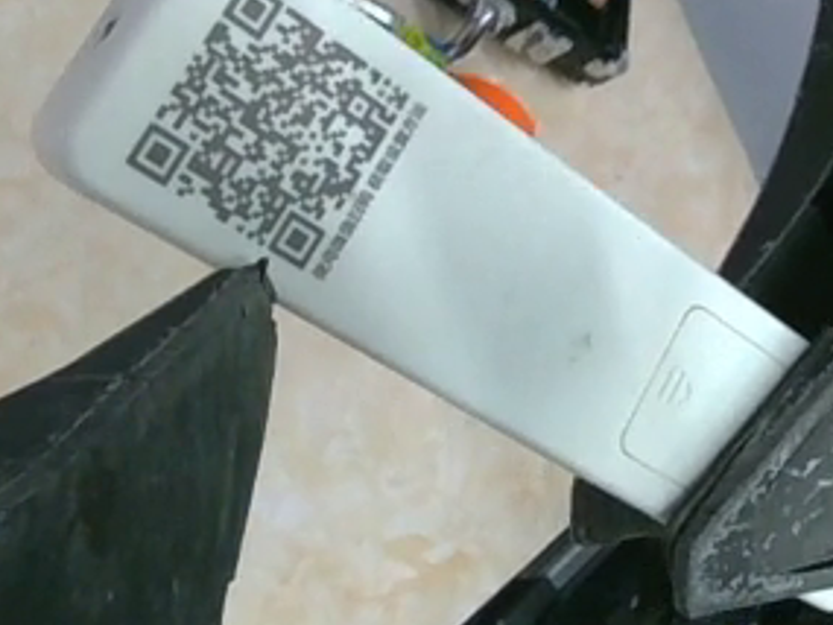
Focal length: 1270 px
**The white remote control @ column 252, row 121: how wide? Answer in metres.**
approximately 0.034 metres

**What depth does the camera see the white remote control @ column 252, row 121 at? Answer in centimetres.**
approximately 14.5 centimetres

